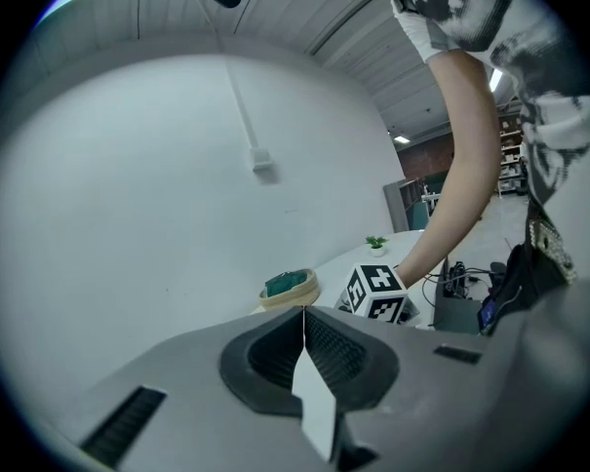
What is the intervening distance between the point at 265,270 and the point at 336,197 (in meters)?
0.617

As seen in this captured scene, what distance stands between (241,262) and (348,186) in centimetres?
84.5

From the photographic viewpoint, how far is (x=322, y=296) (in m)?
0.508

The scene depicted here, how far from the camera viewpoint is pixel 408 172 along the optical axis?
381.1cm

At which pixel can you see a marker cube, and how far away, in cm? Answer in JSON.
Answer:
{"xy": [374, 292], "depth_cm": 17.7}

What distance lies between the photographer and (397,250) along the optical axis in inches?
24.25

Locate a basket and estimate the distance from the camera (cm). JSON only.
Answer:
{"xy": [288, 286], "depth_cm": 49.2}

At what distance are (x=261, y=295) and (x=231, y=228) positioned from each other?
28.8cm

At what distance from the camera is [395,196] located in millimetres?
1197

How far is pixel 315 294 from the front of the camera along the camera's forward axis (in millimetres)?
507

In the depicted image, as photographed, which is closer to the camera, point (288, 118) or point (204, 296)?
point (204, 296)

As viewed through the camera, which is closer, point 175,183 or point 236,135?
point 175,183

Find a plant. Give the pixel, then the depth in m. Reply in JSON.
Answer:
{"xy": [377, 242], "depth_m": 0.627}

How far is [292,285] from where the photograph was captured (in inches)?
19.40

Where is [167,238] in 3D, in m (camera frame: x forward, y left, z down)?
(0.445, 0.467, 0.012)

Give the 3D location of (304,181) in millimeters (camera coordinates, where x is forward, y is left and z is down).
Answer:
(769, -52, -295)

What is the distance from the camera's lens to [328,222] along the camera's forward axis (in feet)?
2.750

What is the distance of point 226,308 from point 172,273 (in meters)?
0.249

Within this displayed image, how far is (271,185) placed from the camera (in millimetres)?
668

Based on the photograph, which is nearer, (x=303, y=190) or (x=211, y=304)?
(x=211, y=304)
